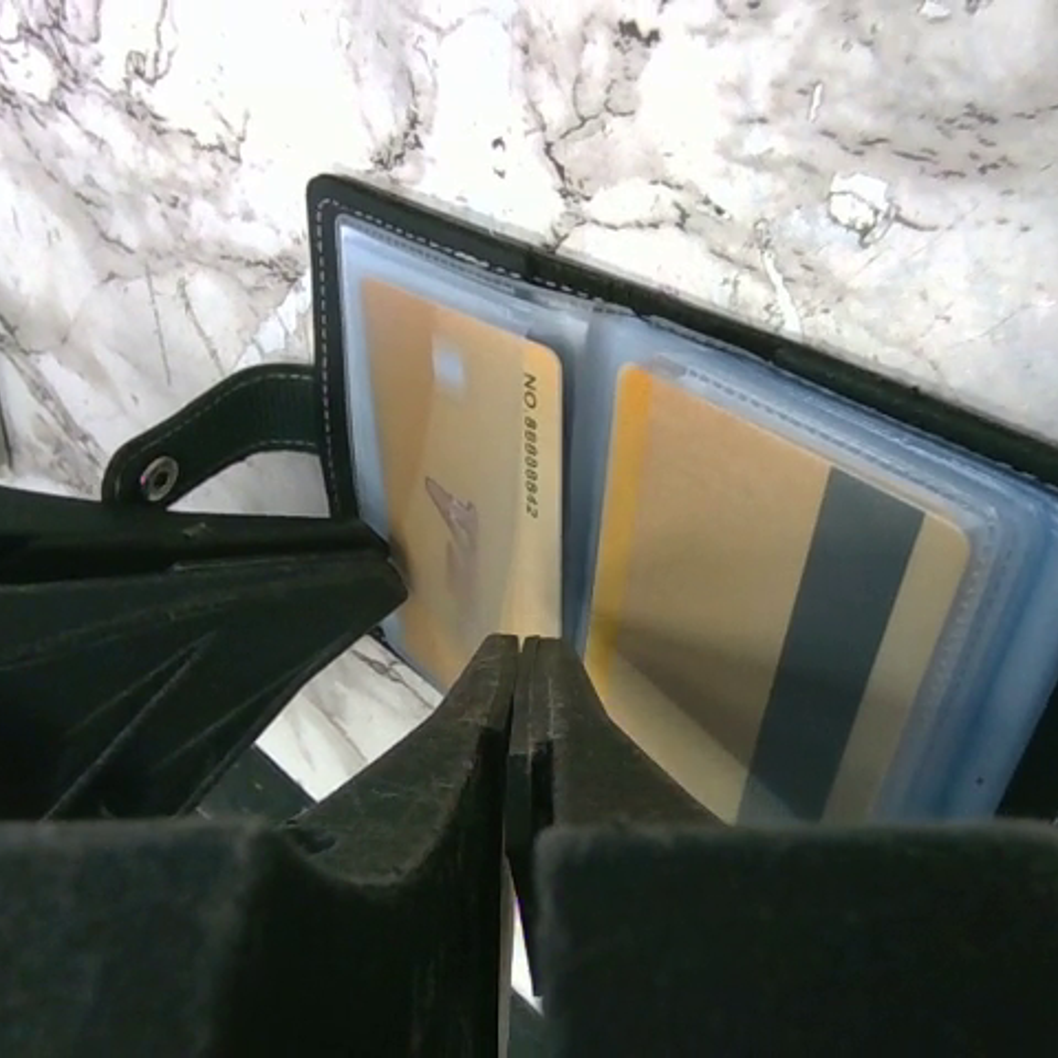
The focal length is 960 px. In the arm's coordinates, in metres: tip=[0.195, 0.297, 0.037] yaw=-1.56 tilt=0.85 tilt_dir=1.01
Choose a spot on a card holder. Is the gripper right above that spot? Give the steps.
Card holder: at (587, 314)
Spot straight below the gripper: (588, 618)
Error right in the image ≈ -0.002 m
Error up in the image ≈ 0.050 m
Image right, in the arm's axes = (cos(yaw), sin(yaw)) = (cos(-1.56), sin(-1.56)) = (0.011, -1.000)
Image up, in the arm's axes = (-sin(yaw), cos(yaw)) = (1.000, 0.011)
Move = error right * image right + error up * image up = -0.002 * (0.011, -1.000) + 0.050 * (1.000, 0.011) = (0.050, 0.003) m
Target = tip + move = (0.195, 0.297) + (0.050, 0.003) = (0.245, 0.300) m
Length of the move = sqrt(0.050^2 + 0.003^2) = 0.050 m
Lined up (within 0.02 m)? 0.050 >= 0.02, so no
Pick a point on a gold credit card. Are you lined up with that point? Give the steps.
Gold credit card: at (781, 563)
Spot straight below the gripper: (588, 618)
Error right in the image ≈ 0.035 m
Error up in the image ≈ 0.024 m
Image right, in the arm's axes = (cos(yaw), sin(yaw)) = (cos(-1.56), sin(-1.56)) = (0.011, -1.000)
Image up, in the arm's axes = (-sin(yaw), cos(yaw)) = (1.000, 0.011)
Move = error right * image right + error up * image up = 0.035 * (0.011, -1.000) + 0.024 * (1.000, 0.011) = (0.024, -0.035) m
Target = tip + move = (0.195, 0.297) + (0.024, -0.035) = (0.219, 0.262) m
Length of the move = sqrt(0.024^2 + (-0.035)^2) = 0.042 m
Lined up (within 0.02 m)? 0.042 >= 0.02, so no
